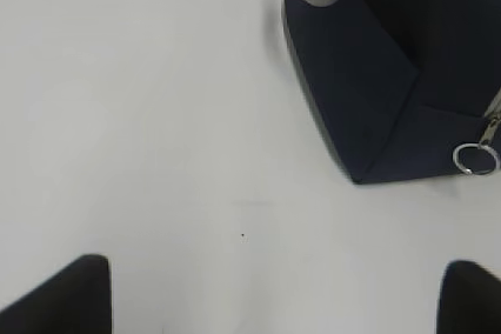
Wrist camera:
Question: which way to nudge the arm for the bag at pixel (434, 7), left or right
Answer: Right

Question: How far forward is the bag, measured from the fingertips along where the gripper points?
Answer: About 9.8 inches

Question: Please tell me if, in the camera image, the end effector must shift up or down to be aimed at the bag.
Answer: Up

